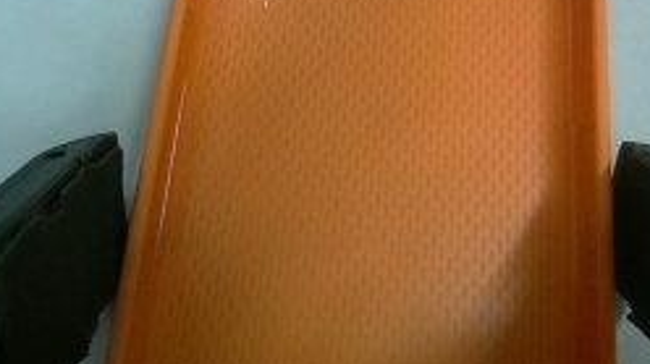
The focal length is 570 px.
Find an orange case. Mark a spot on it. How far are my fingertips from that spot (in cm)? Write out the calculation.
Where the fingertips would meet: at (360, 188), depth ≈ 11.4 cm
Orange case: at (363, 315), depth ≈ 8.8 cm
Forward = object depth - fingertip depth = 8.8 - 11.4 = -2.6 cm
Right of the fingertips ≈ -0.2 cm
Down from the fingertips ≈ 1.8 cm
Total distance = sqrt(forward^2 + right^2 + down^2) = sqrt((-2.6)^2 + (-0.2)^2 + 1.8^2) = 3.2 cm
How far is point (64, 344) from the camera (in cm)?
7.1
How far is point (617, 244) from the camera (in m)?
0.09
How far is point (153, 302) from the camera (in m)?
0.09
